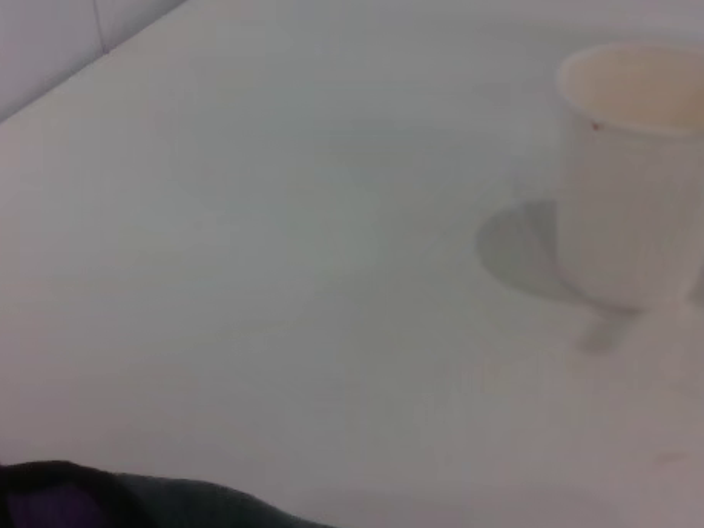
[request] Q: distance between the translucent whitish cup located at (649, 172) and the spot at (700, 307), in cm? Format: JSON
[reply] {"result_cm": 7.2}
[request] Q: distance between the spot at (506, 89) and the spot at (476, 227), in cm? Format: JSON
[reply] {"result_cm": 14.3}
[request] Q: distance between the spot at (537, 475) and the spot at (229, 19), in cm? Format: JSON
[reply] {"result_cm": 40.9}
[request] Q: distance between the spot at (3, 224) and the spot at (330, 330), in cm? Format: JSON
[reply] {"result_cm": 16.2}
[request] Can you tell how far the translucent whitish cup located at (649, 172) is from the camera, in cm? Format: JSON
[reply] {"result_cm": 32.0}
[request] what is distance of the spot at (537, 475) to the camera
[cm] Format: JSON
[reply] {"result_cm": 29.5}
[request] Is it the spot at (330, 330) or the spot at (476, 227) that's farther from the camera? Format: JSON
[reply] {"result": "spot at (476, 227)"}
